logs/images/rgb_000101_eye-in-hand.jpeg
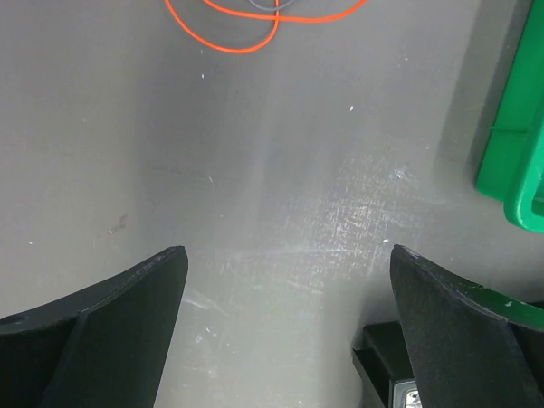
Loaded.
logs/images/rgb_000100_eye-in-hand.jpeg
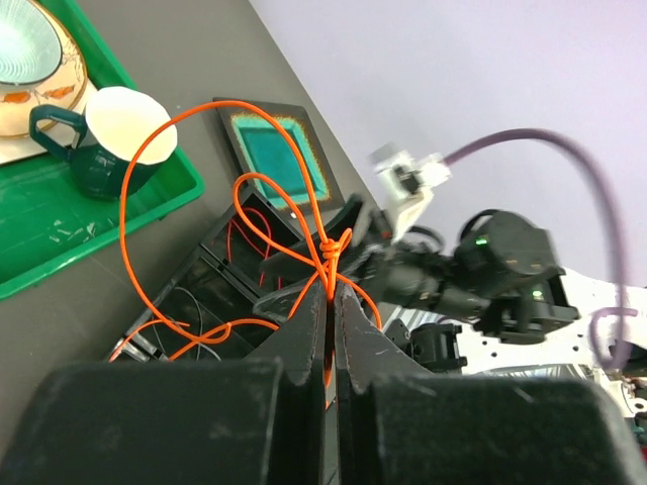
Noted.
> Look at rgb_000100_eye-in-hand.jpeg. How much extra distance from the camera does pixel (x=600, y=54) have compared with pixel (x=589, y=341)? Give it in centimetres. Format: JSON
{"value_cm": 10.1}
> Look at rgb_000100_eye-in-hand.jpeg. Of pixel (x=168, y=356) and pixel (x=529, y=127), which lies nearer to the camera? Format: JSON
{"value": "pixel (x=168, y=356)"}
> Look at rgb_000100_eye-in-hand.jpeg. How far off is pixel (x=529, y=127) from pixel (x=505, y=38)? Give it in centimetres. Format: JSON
{"value_cm": 15.1}
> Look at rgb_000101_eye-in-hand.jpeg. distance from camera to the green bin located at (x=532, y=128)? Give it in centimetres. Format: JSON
{"value_cm": 21.2}
